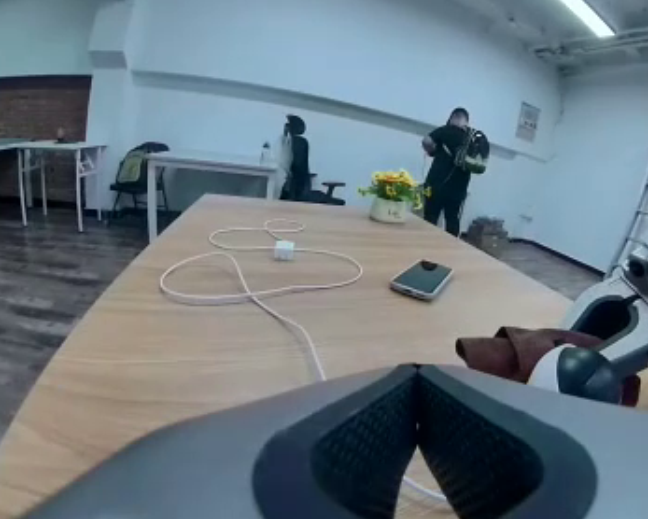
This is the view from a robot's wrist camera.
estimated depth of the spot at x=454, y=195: 2.47 m
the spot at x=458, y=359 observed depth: 0.30 m
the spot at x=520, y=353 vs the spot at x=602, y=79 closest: The spot at x=520, y=353
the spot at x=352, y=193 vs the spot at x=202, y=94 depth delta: 0.62 m
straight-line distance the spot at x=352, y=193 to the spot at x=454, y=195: 1.18 m
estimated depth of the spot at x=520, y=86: 2.78 m
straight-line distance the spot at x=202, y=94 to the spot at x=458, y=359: 3.15 m
